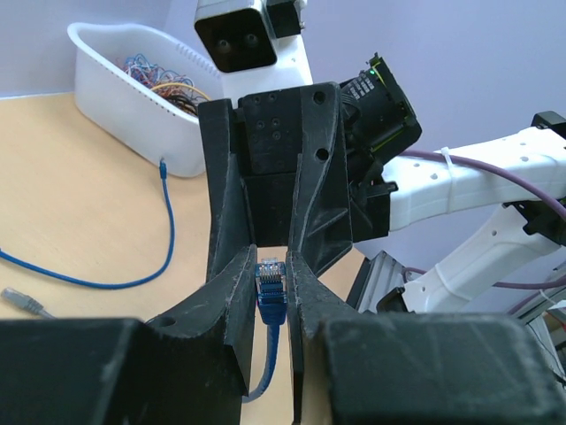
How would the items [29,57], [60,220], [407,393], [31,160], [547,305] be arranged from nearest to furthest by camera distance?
[407,393] < [60,220] < [31,160] < [29,57] < [547,305]

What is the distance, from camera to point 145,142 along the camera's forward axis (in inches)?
25.17

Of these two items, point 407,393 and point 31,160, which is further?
point 31,160

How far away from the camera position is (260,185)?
218 millimetres

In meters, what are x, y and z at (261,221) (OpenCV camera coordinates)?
(-0.016, 0.003, 0.223)

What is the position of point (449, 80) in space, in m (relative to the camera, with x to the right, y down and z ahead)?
(0.313, -0.261, 0.654)

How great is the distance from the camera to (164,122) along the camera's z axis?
1.938ft

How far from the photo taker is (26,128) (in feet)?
1.90

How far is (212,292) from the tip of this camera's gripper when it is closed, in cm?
5.6

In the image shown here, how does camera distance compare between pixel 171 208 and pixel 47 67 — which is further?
pixel 47 67

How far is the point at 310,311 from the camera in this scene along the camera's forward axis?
0.08 m

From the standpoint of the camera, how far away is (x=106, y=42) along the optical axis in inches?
26.97

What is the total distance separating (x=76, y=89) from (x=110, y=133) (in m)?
0.10

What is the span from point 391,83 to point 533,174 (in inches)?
7.18

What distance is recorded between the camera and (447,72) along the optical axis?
649mm

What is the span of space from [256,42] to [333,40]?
22.23 inches

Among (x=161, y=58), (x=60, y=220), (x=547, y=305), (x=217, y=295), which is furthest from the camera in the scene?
(x=161, y=58)

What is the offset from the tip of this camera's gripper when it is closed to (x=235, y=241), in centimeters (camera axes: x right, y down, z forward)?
(-2.3, -0.3, 4.8)

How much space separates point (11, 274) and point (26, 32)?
0.43m

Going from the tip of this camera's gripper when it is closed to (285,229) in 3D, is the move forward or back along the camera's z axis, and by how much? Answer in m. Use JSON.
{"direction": "forward", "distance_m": 0.070}

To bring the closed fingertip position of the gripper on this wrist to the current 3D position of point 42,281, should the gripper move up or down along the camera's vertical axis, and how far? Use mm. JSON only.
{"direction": "down", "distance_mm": 61}

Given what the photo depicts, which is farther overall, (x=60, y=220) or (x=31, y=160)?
(x=31, y=160)

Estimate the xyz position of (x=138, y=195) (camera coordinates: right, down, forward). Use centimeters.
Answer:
(-25.4, -3.8, 59.6)

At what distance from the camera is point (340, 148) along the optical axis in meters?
0.21

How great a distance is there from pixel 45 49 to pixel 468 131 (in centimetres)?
81.3

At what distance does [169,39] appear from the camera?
30.94 inches

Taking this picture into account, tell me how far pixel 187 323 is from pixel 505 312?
2.831 ft
